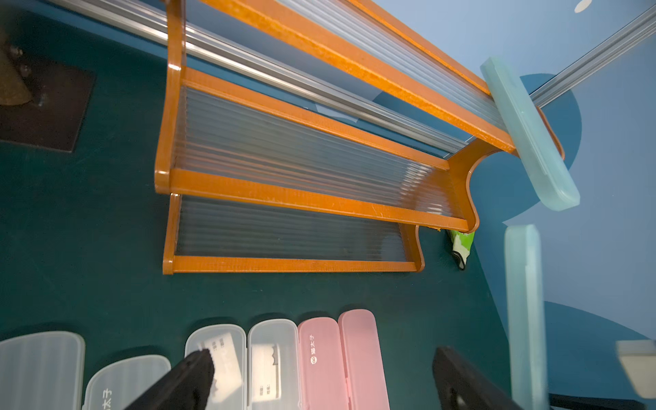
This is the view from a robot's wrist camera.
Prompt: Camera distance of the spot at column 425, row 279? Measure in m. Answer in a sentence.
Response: It's roughly 0.534 m from the lens.

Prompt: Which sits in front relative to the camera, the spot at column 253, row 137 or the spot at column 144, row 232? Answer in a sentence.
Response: The spot at column 253, row 137 is closest.

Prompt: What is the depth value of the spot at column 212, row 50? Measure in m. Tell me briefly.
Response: Maybe 0.378 m.

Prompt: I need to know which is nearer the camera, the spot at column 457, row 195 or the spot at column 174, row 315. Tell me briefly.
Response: The spot at column 174, row 315, it seems.

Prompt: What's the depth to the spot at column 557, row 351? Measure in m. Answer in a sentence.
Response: The depth is 0.553 m.

